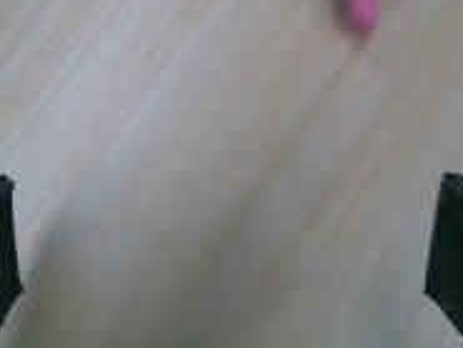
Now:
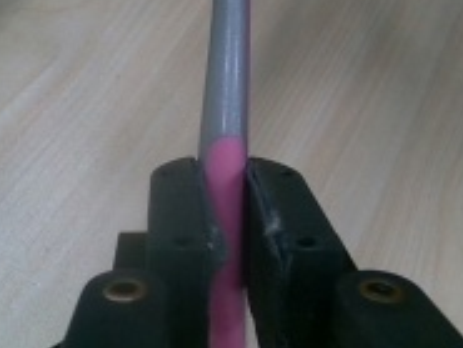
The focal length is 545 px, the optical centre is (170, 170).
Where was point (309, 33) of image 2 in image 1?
out of view
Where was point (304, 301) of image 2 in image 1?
on the gripper
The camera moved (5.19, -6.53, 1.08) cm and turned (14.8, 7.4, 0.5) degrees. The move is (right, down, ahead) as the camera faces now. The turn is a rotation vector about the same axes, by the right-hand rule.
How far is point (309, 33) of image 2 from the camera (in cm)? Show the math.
In image 1: out of view, so can't triangulate
Estimated depth ~ 22.6 cm
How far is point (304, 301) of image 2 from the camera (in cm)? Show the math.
In image 1: it moves with the camera, so can't triangulate
Estimated depth ~ 7.0 cm
